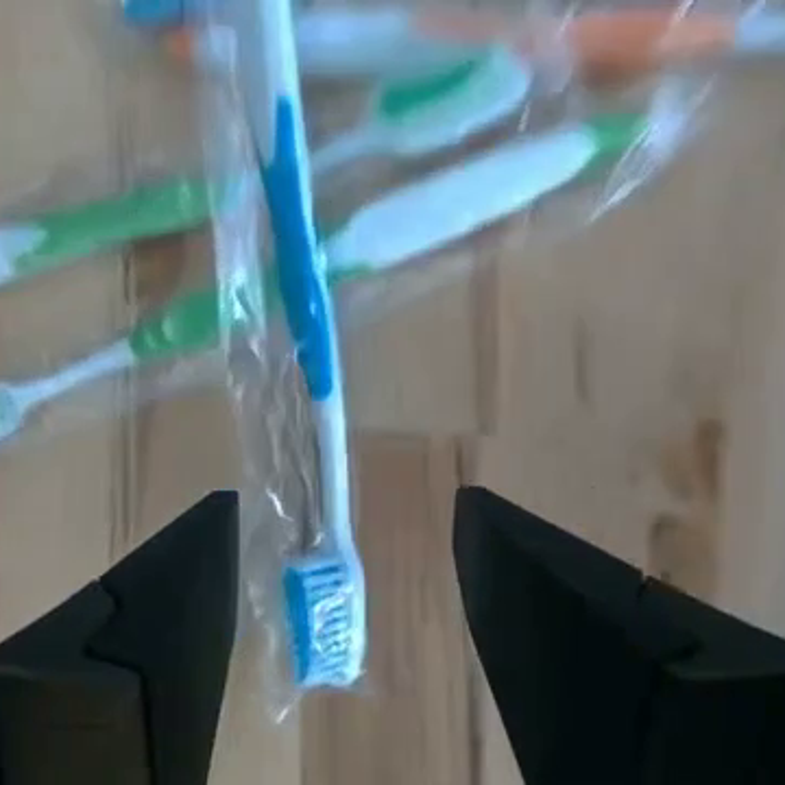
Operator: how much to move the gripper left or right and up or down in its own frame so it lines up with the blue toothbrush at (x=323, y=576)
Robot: left by 0.4 cm, down by 3.1 cm
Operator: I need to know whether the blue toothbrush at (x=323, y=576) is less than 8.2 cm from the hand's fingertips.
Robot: yes
